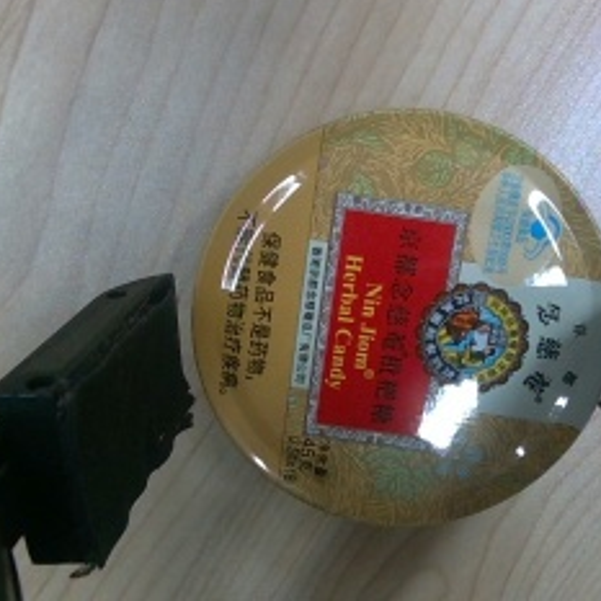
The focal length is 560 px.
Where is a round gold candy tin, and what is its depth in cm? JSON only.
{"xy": [403, 297], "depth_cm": 9.2}
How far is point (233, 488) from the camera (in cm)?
12.5
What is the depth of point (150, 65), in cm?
11.1
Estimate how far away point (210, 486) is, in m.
0.125
